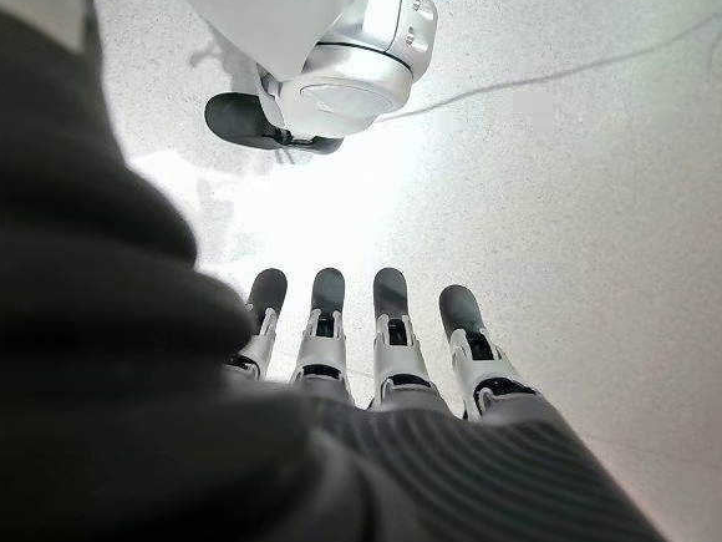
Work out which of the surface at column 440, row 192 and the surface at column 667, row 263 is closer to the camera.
the surface at column 440, row 192
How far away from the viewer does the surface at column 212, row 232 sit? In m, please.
0.543 m
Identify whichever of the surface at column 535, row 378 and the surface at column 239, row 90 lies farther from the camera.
the surface at column 535, row 378
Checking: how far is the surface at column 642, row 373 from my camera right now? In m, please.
0.747 m
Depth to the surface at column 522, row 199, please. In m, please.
0.626 m
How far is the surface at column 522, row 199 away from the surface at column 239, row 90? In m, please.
0.464 m
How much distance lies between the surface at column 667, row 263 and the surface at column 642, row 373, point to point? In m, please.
0.211 m
